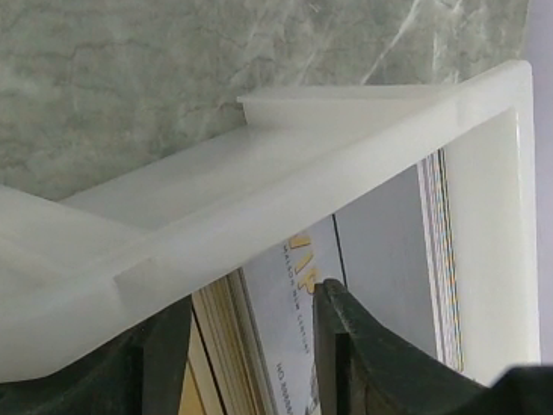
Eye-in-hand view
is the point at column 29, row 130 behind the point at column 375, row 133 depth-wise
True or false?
true

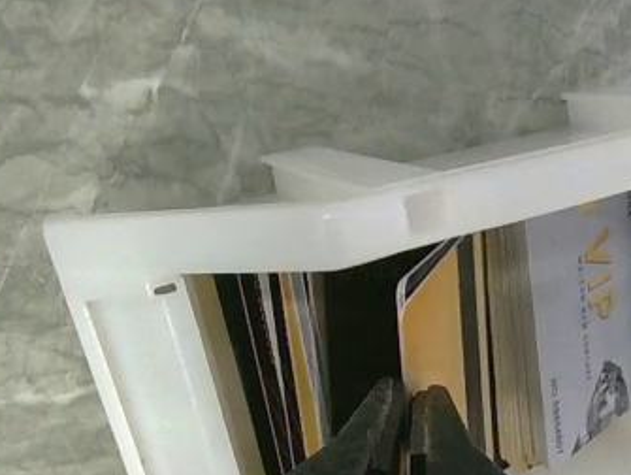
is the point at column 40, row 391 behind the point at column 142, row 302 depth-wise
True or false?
true

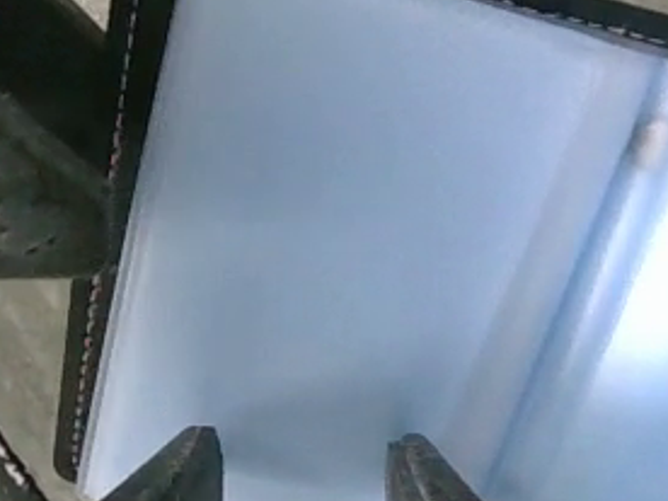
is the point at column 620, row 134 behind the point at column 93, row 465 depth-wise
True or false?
false

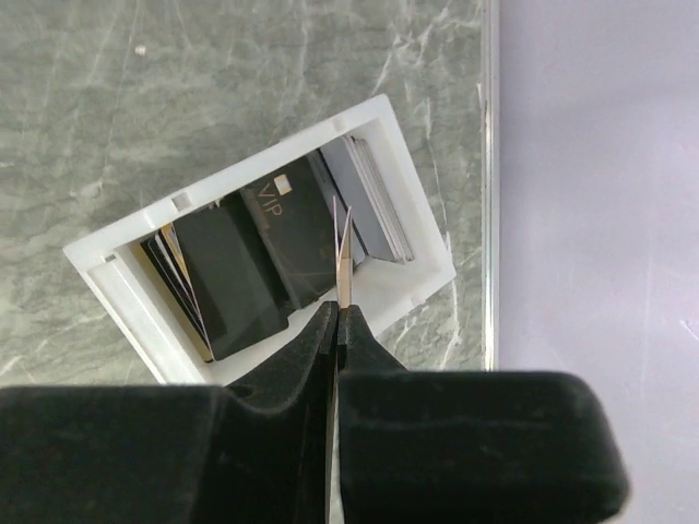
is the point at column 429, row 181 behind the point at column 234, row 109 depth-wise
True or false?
true

